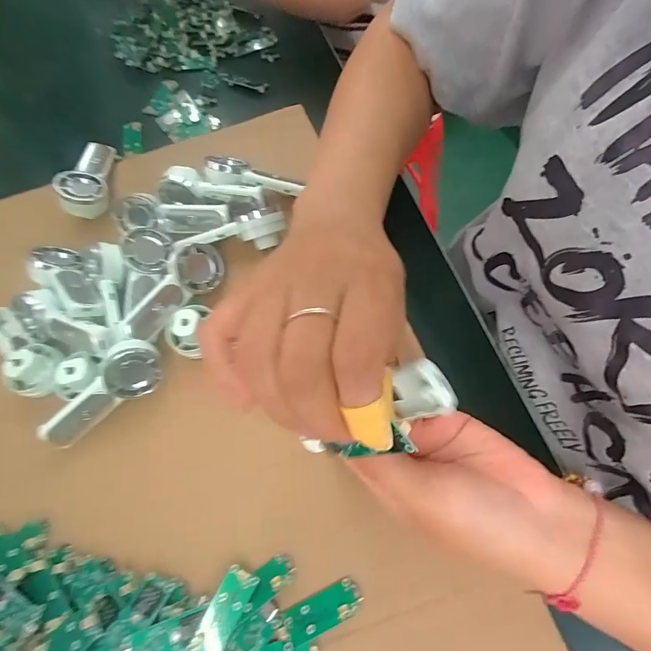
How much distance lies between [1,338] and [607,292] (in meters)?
0.419

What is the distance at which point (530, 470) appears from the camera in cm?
19.3

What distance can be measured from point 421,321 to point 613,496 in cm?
16.3

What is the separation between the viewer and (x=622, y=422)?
20.0 cm

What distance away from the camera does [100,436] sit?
27.9cm

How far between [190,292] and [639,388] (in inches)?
11.26

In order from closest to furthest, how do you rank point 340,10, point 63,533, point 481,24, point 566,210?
point 566,210
point 481,24
point 63,533
point 340,10

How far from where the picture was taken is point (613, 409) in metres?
0.207

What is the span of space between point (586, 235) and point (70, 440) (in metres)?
0.344

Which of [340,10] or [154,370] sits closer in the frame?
[154,370]

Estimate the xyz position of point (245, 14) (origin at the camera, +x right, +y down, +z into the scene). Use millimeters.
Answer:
(-97, -378, 473)

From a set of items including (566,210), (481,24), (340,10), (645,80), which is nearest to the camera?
(645,80)

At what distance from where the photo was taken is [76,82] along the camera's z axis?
18.18 inches

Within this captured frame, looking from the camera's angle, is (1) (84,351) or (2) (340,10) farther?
(2) (340,10)

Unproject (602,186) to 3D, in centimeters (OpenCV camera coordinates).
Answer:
(12.3, -6.2, 17.3)

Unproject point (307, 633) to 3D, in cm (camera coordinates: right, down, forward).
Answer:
(-1.0, 17.7, 22.3)

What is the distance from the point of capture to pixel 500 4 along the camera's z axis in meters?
0.214

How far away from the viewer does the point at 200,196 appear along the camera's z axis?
34.0 centimetres

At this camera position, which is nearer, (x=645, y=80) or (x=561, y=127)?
(x=645, y=80)

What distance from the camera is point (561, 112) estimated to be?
189 millimetres

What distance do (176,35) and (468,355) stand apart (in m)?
0.498

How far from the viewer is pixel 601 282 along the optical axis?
0.604 ft

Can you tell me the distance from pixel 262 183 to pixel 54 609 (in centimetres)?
33.0
